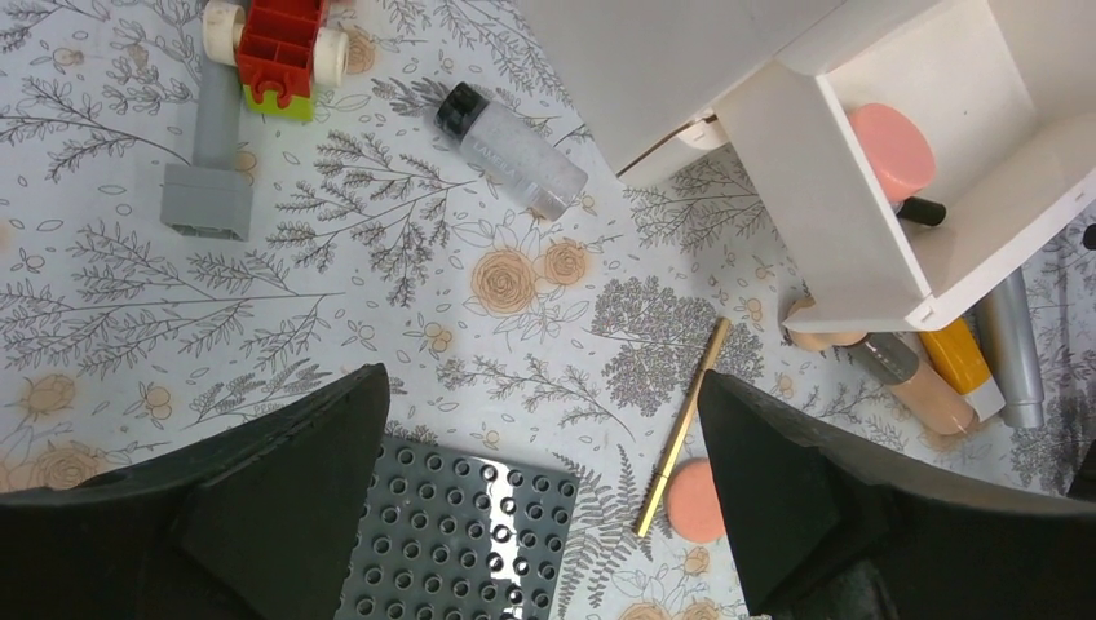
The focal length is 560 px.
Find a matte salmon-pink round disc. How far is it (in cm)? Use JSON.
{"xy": [694, 513], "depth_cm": 35.7}
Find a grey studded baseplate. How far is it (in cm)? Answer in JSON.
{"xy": [465, 516], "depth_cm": 31.3}
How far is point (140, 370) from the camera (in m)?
0.278
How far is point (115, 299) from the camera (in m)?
0.277
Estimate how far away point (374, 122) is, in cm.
32.1
